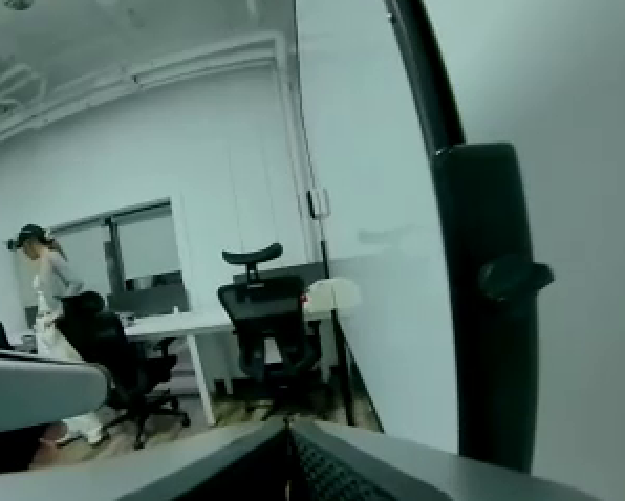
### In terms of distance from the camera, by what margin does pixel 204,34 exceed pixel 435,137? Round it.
Around 9ft.

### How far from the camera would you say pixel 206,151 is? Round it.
Around 9ft.

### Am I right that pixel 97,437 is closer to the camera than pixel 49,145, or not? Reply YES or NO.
YES.

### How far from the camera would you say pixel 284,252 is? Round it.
Around 8ft.

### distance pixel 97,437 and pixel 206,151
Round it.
Around 8ft.

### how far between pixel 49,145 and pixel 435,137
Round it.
Around 13ft.

